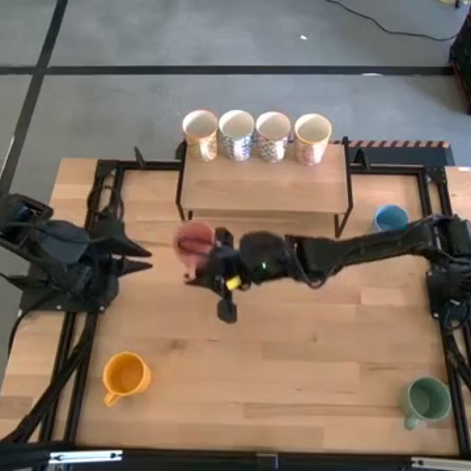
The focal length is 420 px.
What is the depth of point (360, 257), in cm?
71.0
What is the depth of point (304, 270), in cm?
73.3
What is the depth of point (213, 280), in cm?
78.3
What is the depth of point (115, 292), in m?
0.682
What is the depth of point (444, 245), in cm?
71.6
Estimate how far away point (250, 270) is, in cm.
75.8
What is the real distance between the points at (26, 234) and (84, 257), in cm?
9.7
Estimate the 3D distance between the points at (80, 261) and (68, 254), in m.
0.092
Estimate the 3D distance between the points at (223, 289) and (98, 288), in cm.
21.5
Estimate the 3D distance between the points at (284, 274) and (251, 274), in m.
0.060
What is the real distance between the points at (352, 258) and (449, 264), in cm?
16.1
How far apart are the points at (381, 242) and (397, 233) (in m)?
0.030
